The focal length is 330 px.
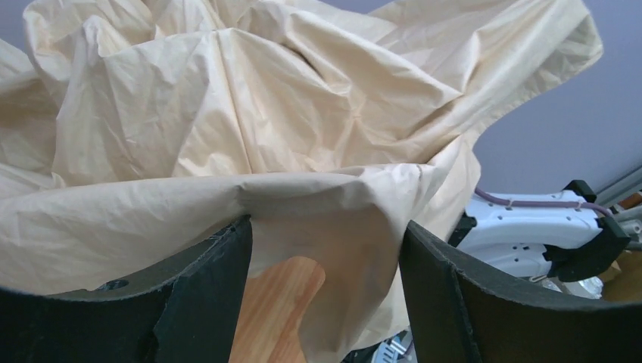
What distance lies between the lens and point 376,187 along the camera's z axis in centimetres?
11.9

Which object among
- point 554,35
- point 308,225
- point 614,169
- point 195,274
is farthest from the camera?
point 614,169

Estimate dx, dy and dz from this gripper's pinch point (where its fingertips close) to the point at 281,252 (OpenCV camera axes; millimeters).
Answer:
(-22, 18, 20)

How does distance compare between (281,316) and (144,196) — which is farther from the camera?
(281,316)

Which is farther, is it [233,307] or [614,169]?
[614,169]

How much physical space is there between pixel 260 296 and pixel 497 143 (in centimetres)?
53.3

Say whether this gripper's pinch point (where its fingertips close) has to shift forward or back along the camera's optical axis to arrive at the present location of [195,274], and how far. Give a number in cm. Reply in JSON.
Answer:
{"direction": "back", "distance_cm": 6.4}

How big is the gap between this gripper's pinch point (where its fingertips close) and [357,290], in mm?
36

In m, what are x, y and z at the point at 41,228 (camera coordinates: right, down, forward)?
(-0.123, 0.019, 0.139)

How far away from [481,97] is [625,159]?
565 millimetres

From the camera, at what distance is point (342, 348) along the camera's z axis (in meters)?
0.163

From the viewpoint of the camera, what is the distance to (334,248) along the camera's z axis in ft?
0.508

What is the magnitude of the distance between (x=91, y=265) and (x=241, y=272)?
0.077 meters

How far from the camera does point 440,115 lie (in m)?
0.209

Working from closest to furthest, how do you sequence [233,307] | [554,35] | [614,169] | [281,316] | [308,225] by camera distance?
1. [233,307]
2. [308,225]
3. [554,35]
4. [281,316]
5. [614,169]

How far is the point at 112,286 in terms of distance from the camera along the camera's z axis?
0.076 m

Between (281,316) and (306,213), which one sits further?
(281,316)

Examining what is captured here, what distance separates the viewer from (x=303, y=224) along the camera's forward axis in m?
0.147

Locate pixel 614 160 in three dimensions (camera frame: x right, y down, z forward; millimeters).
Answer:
(519, -44, 584)

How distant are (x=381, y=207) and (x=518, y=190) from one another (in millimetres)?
673

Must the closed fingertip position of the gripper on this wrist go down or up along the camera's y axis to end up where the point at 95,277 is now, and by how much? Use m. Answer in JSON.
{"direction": "down", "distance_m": 0.027}

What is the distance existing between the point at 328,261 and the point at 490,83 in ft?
0.514

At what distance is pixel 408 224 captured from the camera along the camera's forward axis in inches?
5.19

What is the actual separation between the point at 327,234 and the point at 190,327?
0.249 ft

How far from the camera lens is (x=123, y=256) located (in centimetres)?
14.7

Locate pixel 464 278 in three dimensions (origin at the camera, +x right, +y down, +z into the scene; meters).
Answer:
(0.034, 0.023, 0.080)

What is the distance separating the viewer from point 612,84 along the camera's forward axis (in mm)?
526
